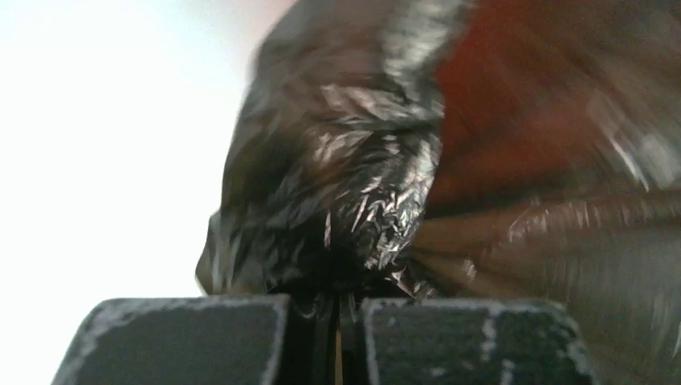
Pixel (156, 177) is at a depth of 37.7 cm.
The scene depth at pixel (397, 356) is 3.0 cm.
The distance between the camera and pixel (54, 256) comes out to 29.4 cm.
In this image, pixel (2, 160) is behind pixel (265, 354) by roughly 24.8 cm.
The estimated distance from pixel (27, 204) to pixel (156, 177) is 11.2 cm.
From where the picture was taken, pixel (60, 204) is about 30.3 cm away.
